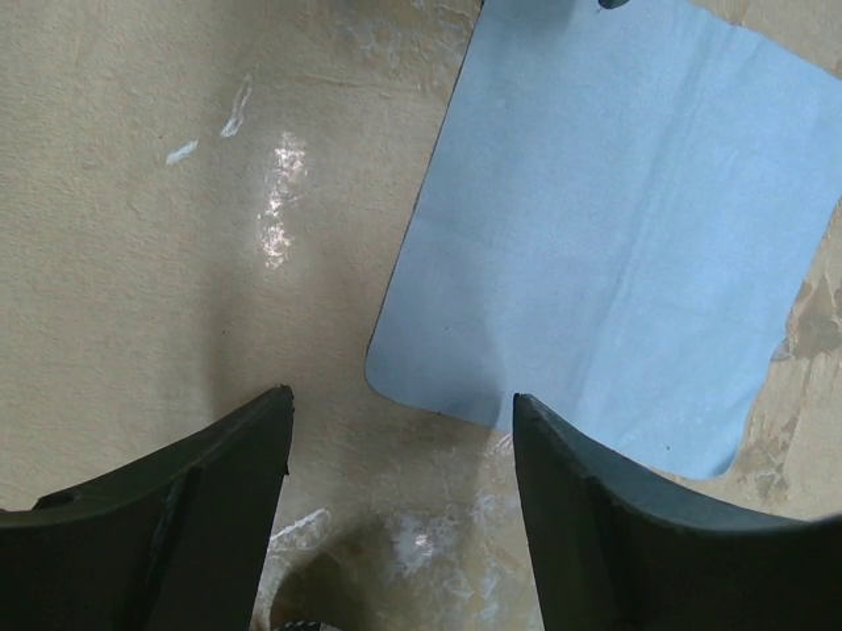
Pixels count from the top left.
(1) From where this photo was taken, how far away is the light blue cloth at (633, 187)? Measure in millimeters. Digits only.
Solution: 159
(2) How far should the hand move laterally to line up with the light blue cloth? Measure in millimeters.
Solution: 72 right
